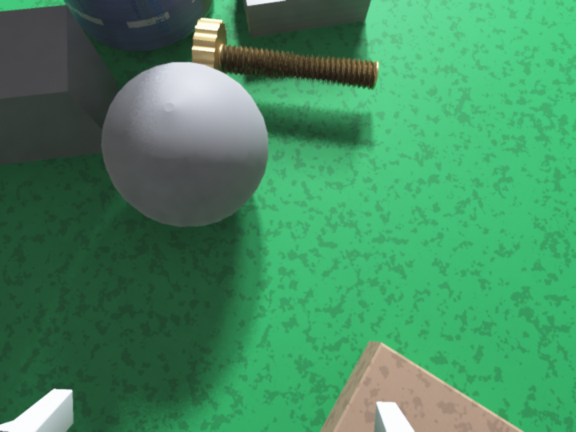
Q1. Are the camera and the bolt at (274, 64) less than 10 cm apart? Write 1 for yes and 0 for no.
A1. 0

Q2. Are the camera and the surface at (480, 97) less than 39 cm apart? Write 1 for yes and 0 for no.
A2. 1

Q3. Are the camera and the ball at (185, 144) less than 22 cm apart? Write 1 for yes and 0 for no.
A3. 1

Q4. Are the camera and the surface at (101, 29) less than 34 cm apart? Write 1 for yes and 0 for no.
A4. 1

